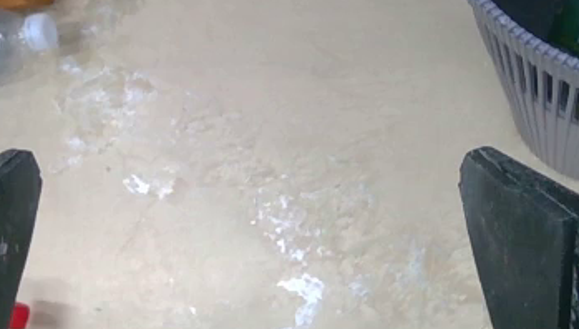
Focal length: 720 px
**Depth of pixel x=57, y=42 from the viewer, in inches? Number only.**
23.8

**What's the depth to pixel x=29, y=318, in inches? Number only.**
23.0

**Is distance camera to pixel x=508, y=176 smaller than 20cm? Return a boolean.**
true

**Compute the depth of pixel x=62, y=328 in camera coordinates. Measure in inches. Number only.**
22.6

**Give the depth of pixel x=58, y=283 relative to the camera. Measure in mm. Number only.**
583

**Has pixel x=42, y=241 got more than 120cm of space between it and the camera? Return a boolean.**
false

